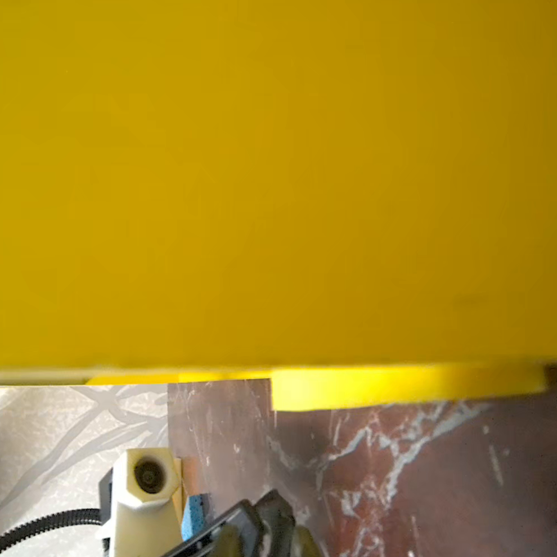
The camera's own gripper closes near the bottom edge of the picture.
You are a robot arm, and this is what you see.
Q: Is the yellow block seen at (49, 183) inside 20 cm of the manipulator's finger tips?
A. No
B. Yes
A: B
